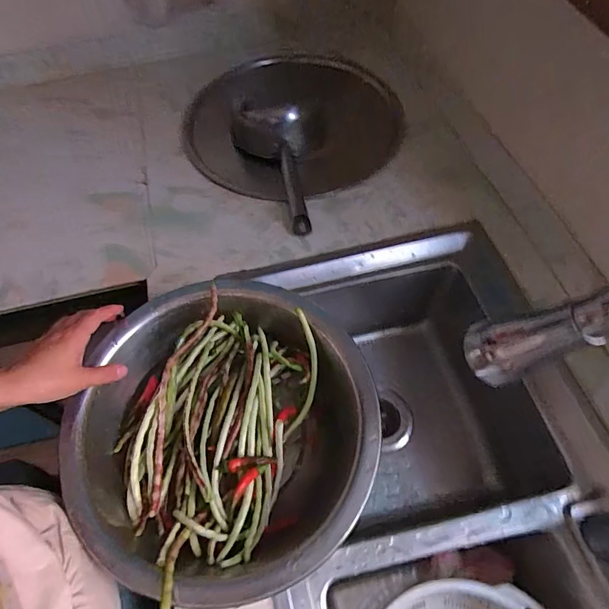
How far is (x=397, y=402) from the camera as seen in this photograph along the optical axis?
75.7cm

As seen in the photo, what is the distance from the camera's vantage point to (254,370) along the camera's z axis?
0.503m

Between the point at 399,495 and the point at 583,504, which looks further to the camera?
the point at 399,495

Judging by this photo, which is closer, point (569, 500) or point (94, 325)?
point (94, 325)

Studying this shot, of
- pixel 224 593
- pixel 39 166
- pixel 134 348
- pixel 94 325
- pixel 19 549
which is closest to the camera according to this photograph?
pixel 19 549

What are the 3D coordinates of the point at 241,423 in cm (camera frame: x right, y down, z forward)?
(-7.3, 13.3, 48.3)

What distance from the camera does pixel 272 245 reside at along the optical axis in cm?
67.4

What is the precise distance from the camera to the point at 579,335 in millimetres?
281

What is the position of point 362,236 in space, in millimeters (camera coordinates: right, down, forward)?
(88, -107, 685)

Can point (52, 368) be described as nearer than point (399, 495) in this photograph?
Yes

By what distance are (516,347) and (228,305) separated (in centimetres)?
34.3

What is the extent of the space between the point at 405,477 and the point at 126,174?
68.7cm

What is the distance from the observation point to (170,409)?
1.640ft

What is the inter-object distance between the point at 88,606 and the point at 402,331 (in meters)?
0.593

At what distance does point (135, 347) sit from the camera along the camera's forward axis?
1.641ft

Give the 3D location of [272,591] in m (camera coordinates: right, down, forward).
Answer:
(-0.029, 0.246, 0.372)

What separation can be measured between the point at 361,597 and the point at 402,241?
1.698 ft

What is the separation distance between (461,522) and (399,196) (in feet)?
1.559

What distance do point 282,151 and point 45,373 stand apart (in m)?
0.531

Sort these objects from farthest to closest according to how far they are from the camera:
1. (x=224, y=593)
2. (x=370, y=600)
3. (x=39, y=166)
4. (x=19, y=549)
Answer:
(x=39, y=166) > (x=370, y=600) > (x=224, y=593) > (x=19, y=549)

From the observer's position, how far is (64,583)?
31.2 cm

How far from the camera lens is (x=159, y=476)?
45.7 cm

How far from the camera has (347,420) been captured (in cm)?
50.1
